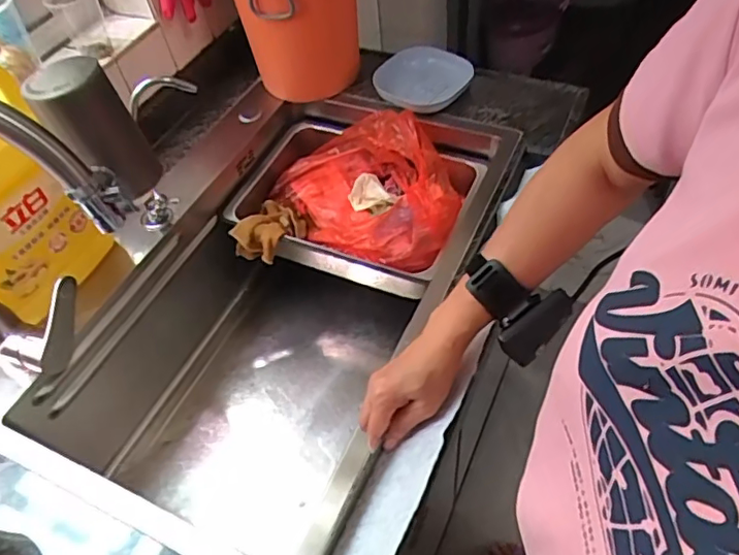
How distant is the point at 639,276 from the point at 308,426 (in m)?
0.624

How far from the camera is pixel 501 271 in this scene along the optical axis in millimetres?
494

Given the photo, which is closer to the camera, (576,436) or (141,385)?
(576,436)

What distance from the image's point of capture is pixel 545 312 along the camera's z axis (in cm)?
50.3

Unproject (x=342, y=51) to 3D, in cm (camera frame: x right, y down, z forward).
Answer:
(-4.9, -40.6, 104.3)

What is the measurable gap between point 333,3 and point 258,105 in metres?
0.194

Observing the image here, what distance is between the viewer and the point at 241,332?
909 mm

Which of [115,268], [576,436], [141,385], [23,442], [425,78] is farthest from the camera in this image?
[425,78]

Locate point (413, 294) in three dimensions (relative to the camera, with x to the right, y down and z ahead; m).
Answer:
(0.060, 0.023, 0.802)

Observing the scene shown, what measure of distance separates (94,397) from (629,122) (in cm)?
70.5

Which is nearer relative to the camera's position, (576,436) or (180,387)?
(576,436)

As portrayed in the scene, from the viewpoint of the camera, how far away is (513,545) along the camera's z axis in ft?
3.984

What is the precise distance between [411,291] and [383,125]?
10.00 inches

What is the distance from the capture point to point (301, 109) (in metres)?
0.931

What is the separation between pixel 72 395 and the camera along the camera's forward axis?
70.6 cm

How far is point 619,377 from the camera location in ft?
0.868

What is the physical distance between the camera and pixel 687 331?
0.753ft

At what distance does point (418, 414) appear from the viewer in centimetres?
51.6

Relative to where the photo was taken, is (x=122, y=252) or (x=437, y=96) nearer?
(x=122, y=252)

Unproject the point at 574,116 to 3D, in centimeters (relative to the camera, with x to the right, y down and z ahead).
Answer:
(30.7, -24.2, 87.0)

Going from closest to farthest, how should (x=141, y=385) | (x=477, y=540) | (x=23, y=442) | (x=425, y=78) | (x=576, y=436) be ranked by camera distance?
(x=576, y=436) < (x=23, y=442) < (x=141, y=385) < (x=425, y=78) < (x=477, y=540)

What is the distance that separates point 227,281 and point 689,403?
0.725m

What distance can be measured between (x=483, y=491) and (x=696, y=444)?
1120 mm
